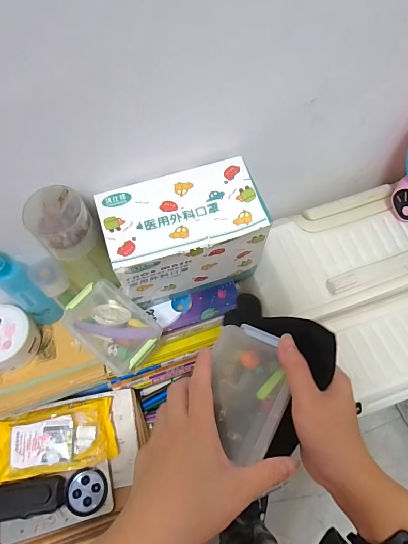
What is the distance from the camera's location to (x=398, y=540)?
0.841 ft

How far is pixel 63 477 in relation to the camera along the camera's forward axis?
1.912 feet

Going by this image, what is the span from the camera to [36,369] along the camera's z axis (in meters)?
0.590

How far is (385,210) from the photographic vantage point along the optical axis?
0.593 m

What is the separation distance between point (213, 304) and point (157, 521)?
33.0 cm

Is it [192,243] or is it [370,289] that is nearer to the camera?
[192,243]

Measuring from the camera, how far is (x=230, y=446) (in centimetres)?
31.8

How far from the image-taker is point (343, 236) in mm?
575

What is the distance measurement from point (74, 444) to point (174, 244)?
390 mm

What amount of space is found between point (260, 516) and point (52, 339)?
0.831m

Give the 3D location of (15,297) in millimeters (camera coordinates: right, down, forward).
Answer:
(-266, 36, 515)

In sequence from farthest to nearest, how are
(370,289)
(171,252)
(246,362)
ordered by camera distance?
(370,289), (171,252), (246,362)

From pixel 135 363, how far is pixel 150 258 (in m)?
0.134

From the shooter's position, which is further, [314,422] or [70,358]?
[70,358]

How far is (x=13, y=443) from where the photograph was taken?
0.578 metres

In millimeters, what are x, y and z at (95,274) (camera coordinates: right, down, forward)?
(-139, 3, 470)

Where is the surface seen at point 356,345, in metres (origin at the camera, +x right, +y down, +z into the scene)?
(0.210, 0.102, 0.505)

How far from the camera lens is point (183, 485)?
0.823ft

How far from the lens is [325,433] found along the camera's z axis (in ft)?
0.932

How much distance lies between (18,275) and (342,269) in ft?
1.531

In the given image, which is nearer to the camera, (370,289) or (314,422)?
(314,422)

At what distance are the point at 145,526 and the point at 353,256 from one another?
468 millimetres

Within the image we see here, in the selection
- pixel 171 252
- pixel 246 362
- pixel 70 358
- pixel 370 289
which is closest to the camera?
pixel 246 362
